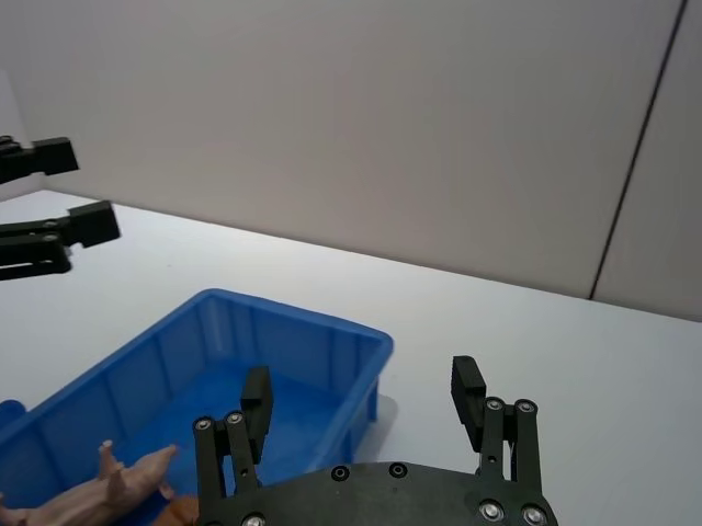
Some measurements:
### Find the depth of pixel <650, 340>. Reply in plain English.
From the lens, pixel <650, 340> is about 0.432 m away.

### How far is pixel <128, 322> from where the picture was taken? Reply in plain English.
In this image, the depth of pixel <128, 322> is roughly 0.460 m.

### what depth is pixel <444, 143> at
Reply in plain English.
Pixel <444, 143> sits 0.499 m from the camera.

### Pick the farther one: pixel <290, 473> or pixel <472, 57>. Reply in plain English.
Looking at pixel <290, 473> and pixel <472, 57>, the one further back is pixel <472, 57>.

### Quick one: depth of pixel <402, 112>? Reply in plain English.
From the lens, pixel <402, 112> is about 0.504 m away.

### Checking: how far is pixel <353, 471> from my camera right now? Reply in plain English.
The camera depth at pixel <353, 471> is 0.103 m.

